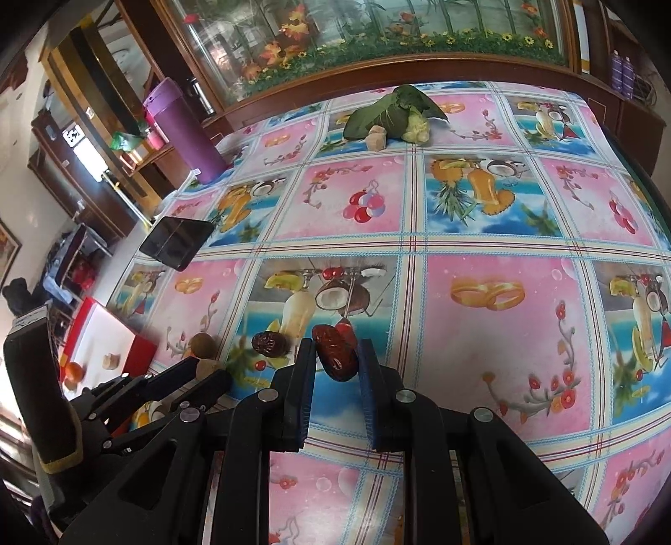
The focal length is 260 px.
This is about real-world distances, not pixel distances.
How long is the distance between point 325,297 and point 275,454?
119mm

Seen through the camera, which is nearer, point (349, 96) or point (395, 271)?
point (395, 271)

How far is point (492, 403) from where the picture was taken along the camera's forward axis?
0.373 ft

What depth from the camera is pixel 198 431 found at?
0.059 metres

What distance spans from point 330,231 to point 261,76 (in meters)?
1.253

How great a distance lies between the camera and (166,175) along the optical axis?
137.1cm

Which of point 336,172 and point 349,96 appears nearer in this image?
point 336,172

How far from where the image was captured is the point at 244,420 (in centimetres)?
6.5

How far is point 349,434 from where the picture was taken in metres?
0.132

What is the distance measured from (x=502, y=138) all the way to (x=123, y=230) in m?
4.076

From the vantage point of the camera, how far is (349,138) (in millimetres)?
317

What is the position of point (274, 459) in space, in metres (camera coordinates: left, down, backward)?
(0.038, 0.116, -0.134)

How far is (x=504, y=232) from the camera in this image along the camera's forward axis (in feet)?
0.558

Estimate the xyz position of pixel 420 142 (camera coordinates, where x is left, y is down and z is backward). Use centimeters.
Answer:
(-10.2, -16.1, -25.8)

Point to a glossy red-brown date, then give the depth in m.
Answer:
(337, 353), 0.117 m

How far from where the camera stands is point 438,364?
0.454 ft

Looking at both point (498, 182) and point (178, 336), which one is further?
point (178, 336)

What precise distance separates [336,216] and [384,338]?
129mm
